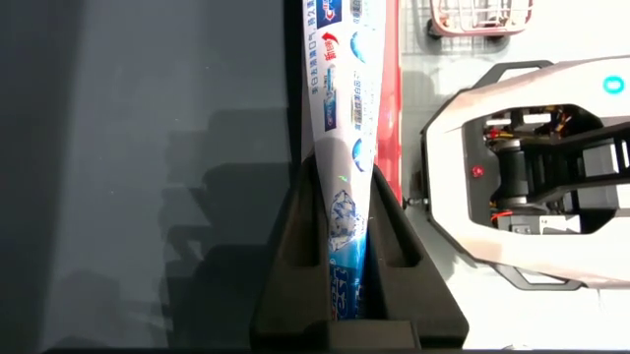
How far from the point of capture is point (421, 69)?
1089 millimetres

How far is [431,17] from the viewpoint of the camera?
1.086 metres

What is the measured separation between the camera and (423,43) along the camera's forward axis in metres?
1.103

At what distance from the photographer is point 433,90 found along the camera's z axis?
42.45 inches
